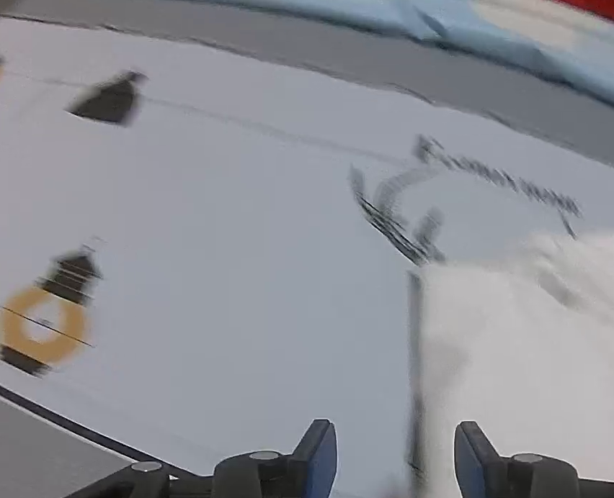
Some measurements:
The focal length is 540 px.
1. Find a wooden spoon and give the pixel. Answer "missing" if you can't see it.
missing
